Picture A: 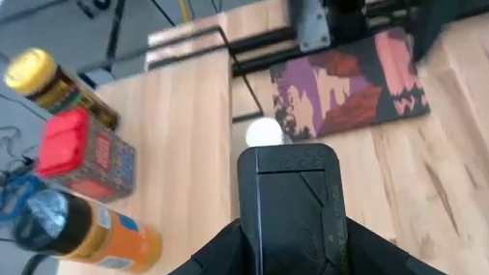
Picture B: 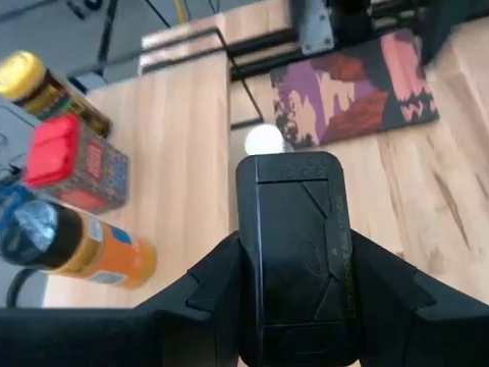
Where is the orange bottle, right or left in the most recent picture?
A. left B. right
A. left
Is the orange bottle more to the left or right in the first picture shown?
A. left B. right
A. left
